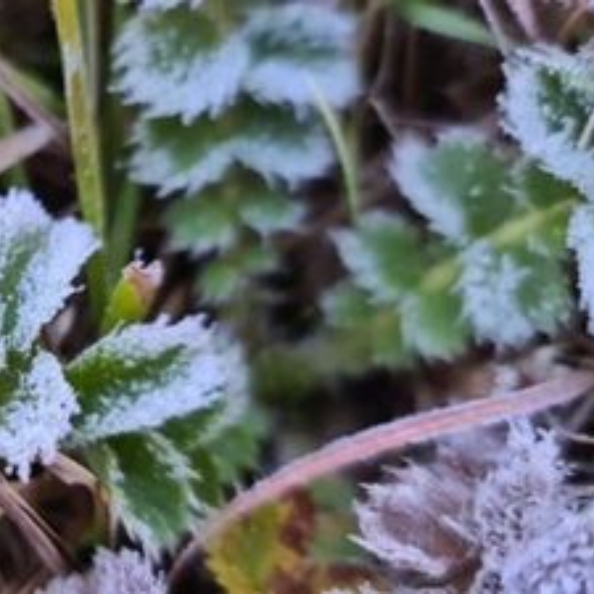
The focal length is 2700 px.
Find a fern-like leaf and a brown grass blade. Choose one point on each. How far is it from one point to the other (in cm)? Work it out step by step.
Fern-like leaf: pixel (151, 376), depth ≈ 33.1 cm
Brown grass blade: pixel (399, 436), depth ≈ 33.6 cm
Difference in the image plane ≈ 3.2 cm
Depth difference = 33.6 − 33.1 = 0.5 cm
Straight-line distance = √(difference in the image plane² + depth difference²) = √(3.2² + 0.5²) = 3.2 cm
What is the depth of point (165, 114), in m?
0.36
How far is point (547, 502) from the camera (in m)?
0.32
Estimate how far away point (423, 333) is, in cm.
35.4
